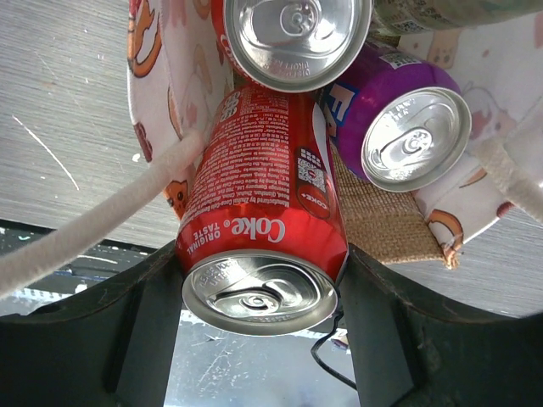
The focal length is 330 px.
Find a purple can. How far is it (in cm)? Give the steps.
Pixel: (408, 127)
Edge pixels: (348, 167), (442, 70)
Span in the image = sqrt((442 - 348)^2 + (167 - 70)^2) = 135 px
True span: about 6.1 cm
Distance from the camera = focal length * true span / span in the image = 330 * 6.1 / 135 = 14.9 cm
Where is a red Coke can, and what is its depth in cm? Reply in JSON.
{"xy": [262, 212], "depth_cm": 10.4}
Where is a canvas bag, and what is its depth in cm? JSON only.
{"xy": [377, 225], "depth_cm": 17.3}
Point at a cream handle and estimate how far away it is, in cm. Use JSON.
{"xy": [102, 220], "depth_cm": 10.0}
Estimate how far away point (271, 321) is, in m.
0.128
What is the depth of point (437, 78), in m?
0.150
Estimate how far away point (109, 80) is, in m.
0.246
